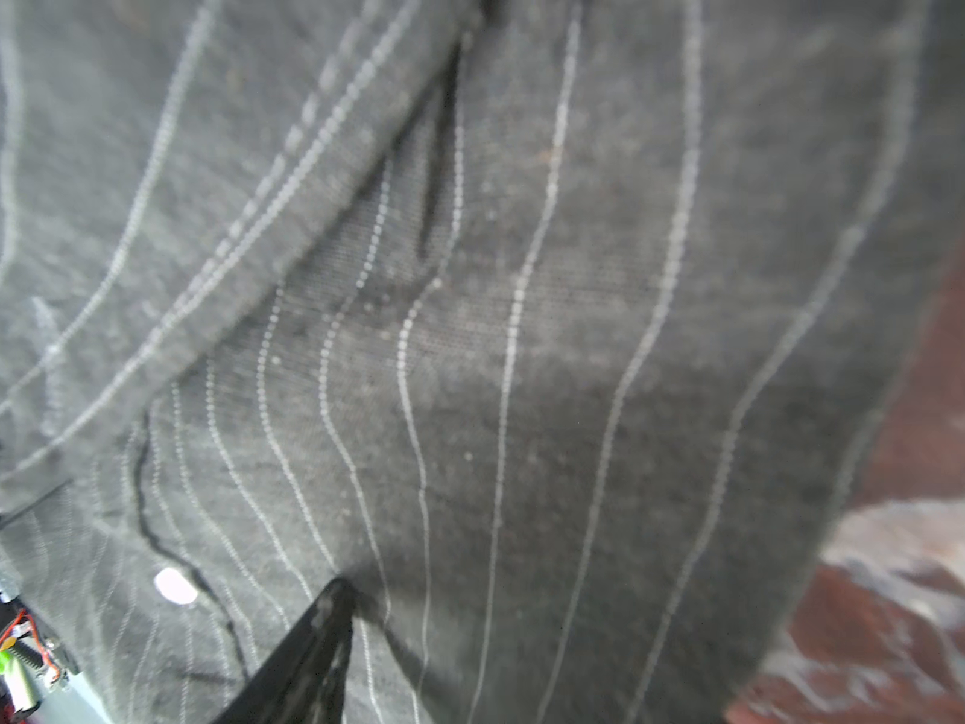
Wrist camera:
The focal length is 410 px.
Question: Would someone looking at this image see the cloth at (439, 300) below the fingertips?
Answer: no

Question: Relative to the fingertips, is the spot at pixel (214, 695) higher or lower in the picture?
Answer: lower

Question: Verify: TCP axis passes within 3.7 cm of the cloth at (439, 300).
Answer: no

